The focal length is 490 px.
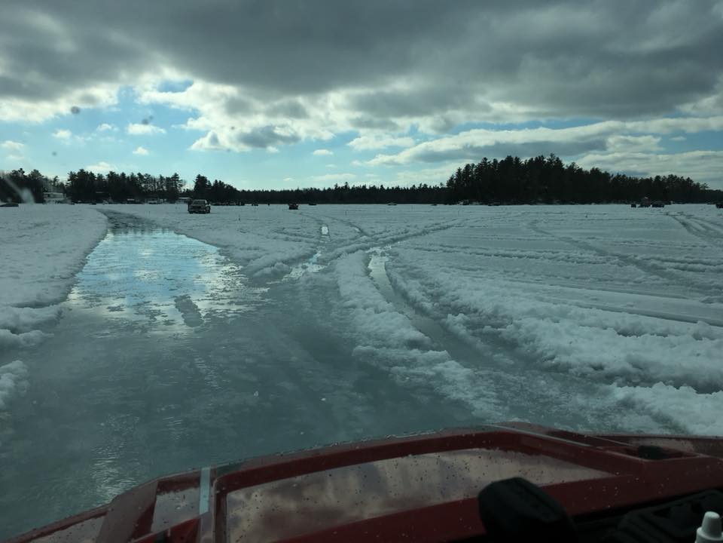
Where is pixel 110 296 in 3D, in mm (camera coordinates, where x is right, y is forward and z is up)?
(-5125, 9961, -499)

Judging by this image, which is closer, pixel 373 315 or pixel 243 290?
pixel 373 315

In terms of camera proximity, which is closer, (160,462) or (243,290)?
(160,462)

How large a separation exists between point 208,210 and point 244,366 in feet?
186

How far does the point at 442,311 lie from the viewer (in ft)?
28.1

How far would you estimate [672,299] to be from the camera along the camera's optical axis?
29.7ft

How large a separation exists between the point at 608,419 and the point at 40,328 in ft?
25.6

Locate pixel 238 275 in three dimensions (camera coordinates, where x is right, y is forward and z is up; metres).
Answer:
(-3.23, 12.80, -0.11)

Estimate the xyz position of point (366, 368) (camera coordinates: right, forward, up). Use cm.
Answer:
(6, 578, -115)

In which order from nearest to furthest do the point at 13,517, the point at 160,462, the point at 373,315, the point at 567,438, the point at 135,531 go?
the point at 135,531
the point at 567,438
the point at 13,517
the point at 160,462
the point at 373,315

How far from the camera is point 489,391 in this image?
5016mm

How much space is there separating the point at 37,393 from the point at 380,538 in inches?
194

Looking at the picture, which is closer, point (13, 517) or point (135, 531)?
point (135, 531)

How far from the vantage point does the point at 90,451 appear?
3900mm

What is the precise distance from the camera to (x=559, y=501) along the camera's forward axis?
182cm

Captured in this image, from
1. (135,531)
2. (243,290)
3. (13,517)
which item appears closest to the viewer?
(135,531)

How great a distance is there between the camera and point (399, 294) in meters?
10.1

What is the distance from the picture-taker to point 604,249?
17.4 m

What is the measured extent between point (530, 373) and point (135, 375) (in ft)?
14.7

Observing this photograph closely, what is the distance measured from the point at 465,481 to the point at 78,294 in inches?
406

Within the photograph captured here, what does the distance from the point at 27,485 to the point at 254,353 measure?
10.2 ft

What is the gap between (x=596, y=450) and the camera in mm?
2264

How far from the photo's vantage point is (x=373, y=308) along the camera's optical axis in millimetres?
8430
